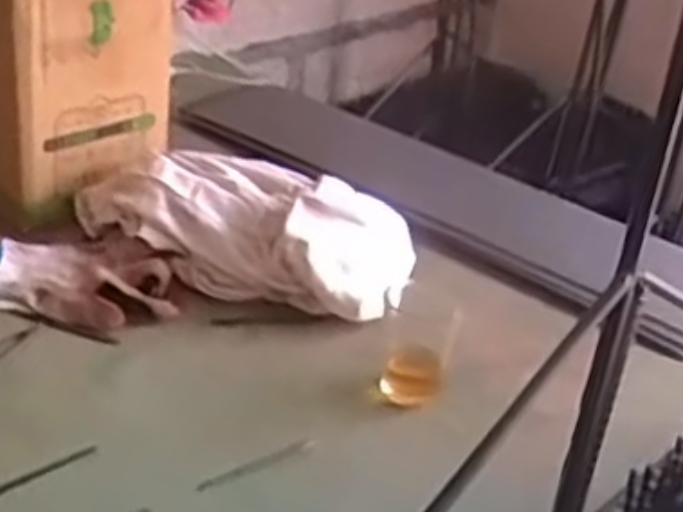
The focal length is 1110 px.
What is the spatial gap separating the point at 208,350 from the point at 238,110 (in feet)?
1.509

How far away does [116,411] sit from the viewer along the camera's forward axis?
81.2 centimetres

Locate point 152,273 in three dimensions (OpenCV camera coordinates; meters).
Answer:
(-0.158, 0.014, 0.920)

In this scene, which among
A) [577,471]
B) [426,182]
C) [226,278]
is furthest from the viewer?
[426,182]

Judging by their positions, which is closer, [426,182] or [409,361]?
[409,361]

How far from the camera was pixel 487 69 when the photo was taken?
183.3 centimetres

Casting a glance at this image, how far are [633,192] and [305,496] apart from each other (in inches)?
44.19

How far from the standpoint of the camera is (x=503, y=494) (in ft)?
2.879

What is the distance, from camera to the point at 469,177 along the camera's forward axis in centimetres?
121.3

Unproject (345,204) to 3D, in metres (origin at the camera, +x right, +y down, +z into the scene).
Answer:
(0.002, -0.044, 0.945)

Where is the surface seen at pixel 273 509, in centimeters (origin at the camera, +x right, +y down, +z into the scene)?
(-4.5, 16.2, 71.7)

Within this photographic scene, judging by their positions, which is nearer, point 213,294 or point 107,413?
point 107,413

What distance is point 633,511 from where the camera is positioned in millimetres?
630

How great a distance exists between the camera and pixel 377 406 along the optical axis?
0.855 m

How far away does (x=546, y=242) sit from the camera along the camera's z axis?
3.950ft

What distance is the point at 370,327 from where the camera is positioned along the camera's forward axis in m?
0.898

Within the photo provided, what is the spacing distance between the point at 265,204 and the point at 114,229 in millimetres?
135

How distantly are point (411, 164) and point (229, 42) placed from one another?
462mm

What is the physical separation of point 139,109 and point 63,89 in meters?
0.093

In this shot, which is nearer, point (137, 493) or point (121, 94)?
point (137, 493)

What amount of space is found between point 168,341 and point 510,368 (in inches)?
10.60

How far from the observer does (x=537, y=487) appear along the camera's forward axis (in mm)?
871

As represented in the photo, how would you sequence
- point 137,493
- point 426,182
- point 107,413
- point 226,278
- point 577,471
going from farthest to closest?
point 426,182
point 226,278
point 107,413
point 137,493
point 577,471
